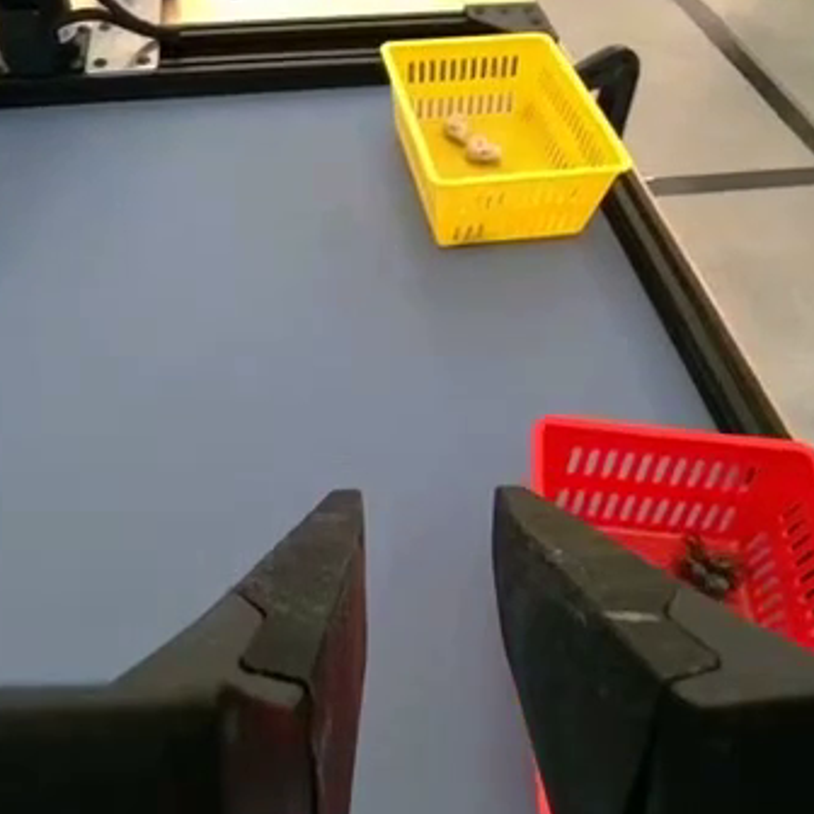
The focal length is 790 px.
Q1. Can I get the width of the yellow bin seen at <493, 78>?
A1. 12.0 cm

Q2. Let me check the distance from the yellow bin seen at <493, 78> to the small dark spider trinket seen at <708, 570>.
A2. 35.9 cm

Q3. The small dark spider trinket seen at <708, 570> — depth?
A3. 32.7 cm

